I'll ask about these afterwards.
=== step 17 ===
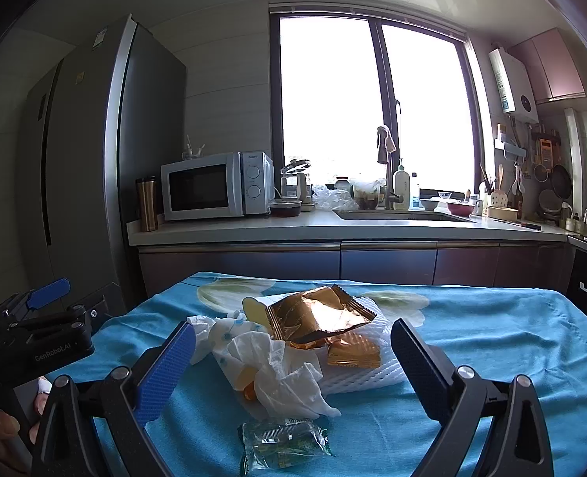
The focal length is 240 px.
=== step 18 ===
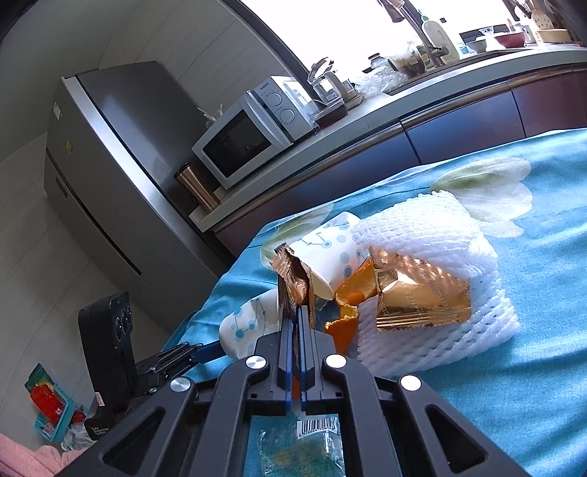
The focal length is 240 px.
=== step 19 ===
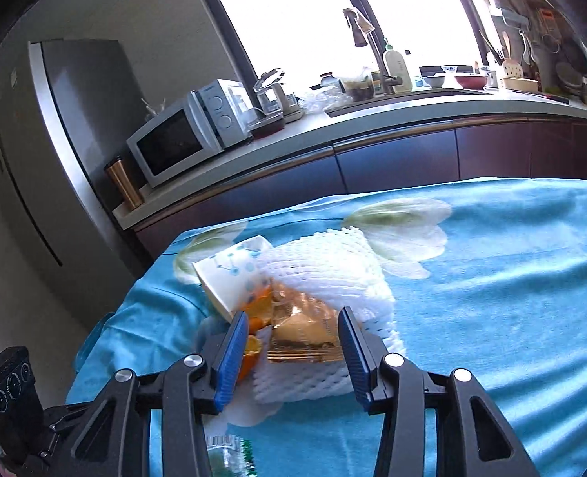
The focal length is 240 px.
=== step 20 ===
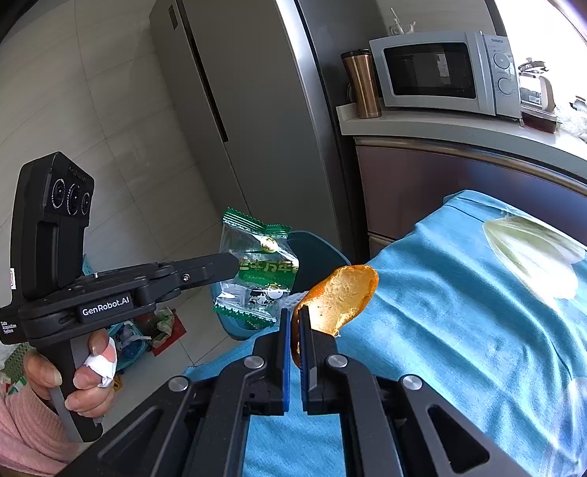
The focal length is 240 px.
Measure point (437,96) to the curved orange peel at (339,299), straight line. Roughly 0.701 m
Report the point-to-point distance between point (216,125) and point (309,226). Roughly 0.578 m
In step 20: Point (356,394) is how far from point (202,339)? Roughly 1.302 m
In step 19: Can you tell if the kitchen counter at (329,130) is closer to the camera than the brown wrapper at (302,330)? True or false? False
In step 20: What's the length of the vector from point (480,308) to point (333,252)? Roughly 0.239 m
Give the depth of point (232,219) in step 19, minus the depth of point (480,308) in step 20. 0.522 m
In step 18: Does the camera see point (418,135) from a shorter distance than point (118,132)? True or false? True
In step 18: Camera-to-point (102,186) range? Roughly 0.745 m
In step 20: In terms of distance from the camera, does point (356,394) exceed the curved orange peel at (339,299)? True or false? False
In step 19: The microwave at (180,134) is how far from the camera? Roughly 0.717 m
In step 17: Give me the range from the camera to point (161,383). Roughly 0.069 m
